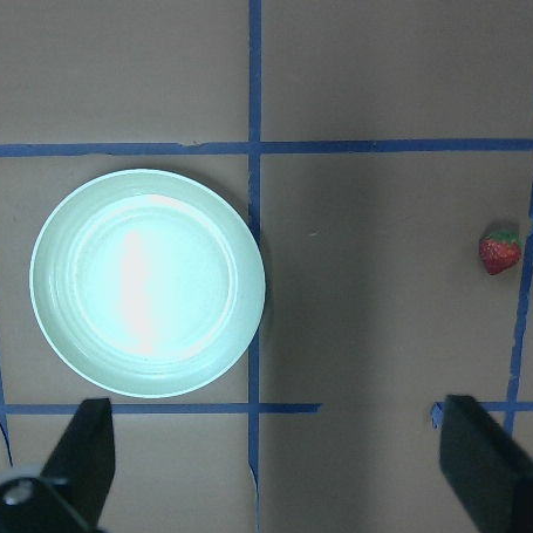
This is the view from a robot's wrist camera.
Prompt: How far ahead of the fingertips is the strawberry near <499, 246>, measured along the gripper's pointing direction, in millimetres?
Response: 297 millimetres

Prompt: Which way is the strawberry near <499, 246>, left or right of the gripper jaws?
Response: right

